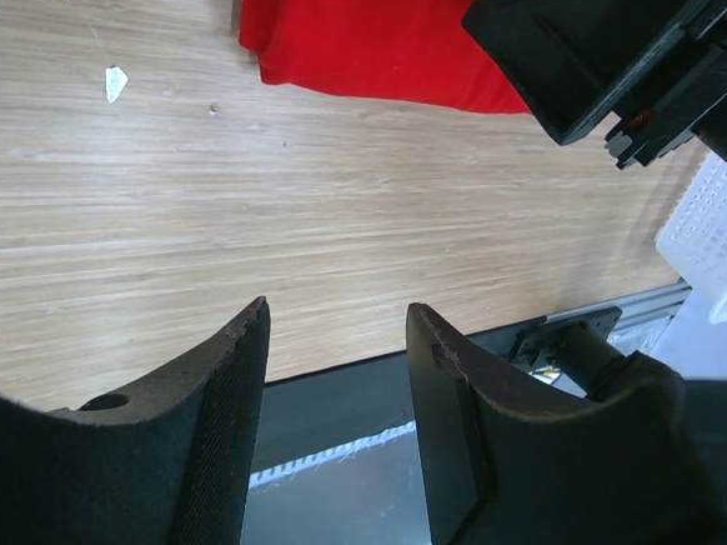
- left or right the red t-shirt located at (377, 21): Right.
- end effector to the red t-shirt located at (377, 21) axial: 14 cm.
